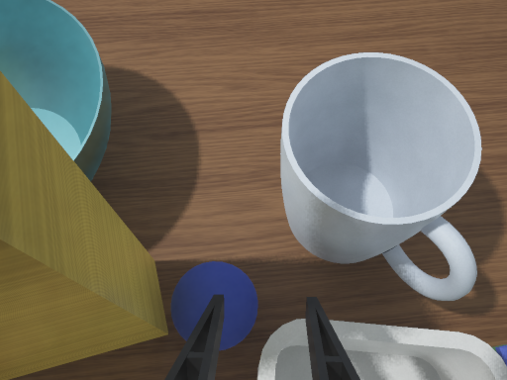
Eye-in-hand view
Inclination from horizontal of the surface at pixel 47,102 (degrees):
44
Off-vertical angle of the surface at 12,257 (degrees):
0
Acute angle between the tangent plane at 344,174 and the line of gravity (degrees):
90
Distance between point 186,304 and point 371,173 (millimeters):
136
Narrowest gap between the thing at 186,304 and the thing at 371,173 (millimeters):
34
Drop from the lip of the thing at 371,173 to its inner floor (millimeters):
88
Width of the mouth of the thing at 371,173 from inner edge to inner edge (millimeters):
74
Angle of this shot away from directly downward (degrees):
23
